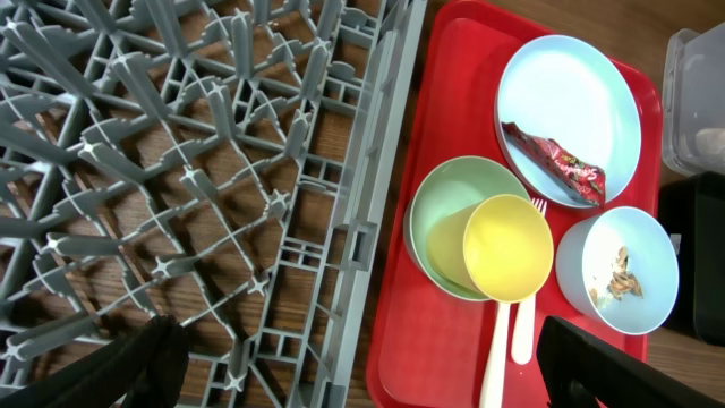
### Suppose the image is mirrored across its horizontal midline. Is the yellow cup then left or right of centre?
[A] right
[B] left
[A] right

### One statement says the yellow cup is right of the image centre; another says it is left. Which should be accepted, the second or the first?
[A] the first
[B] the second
[A] the first

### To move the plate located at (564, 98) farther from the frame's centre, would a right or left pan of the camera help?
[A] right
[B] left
[B] left

